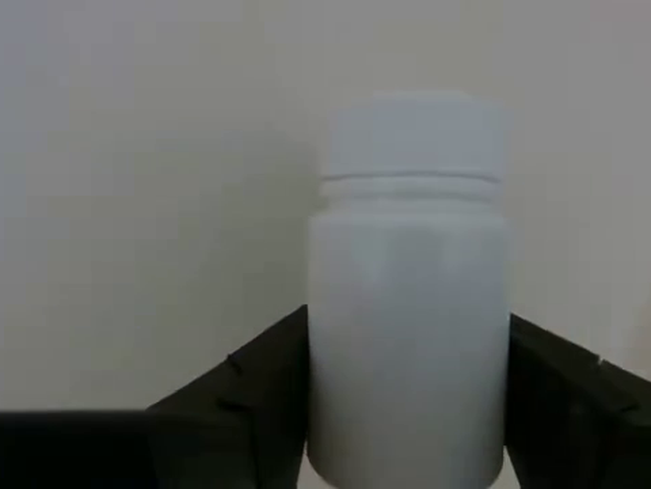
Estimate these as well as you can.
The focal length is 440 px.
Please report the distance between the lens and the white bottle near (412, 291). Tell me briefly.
2.9 inches from the camera.
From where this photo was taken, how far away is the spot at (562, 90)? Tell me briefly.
That's 5.8 inches.
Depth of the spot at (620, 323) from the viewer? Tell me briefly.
The depth is 6.6 inches.
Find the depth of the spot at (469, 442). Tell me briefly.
It's 3.0 inches away.
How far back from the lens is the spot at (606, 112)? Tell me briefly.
Roughly 6.1 inches.
